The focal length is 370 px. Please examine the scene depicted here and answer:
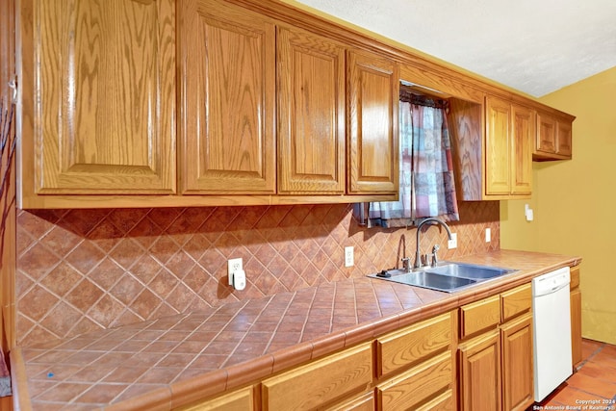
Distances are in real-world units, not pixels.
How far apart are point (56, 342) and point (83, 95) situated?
83cm

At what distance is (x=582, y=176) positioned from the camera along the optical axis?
353 cm

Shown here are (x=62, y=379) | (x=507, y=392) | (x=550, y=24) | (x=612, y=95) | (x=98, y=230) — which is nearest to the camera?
(x=62, y=379)

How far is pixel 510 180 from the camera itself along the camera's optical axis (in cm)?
281

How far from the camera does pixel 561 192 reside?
368 cm

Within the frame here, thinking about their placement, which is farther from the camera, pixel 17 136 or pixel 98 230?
pixel 98 230

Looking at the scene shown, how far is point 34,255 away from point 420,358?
1515 millimetres

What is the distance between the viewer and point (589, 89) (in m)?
3.45

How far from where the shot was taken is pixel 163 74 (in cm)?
120

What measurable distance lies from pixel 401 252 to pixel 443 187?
0.61 m

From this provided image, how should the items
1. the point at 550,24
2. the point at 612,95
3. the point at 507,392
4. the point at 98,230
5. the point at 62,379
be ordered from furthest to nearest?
1. the point at 612,95
2. the point at 550,24
3. the point at 507,392
4. the point at 98,230
5. the point at 62,379

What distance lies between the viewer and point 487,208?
3.18 m

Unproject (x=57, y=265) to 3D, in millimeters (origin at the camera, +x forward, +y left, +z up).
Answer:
(1270, 870, -207)

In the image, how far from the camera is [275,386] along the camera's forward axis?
1112mm

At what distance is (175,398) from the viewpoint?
93 centimetres

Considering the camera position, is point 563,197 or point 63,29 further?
point 563,197

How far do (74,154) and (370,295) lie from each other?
1.33 meters

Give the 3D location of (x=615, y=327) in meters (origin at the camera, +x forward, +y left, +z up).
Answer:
(3.36, -2.82, -1.12)

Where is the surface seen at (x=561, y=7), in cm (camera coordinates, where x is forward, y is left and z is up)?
(228, -158, 123)

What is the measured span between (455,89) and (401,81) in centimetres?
51

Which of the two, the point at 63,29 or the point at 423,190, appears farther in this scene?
the point at 423,190

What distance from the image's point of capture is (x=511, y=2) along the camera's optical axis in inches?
84.3

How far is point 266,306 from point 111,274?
633 millimetres
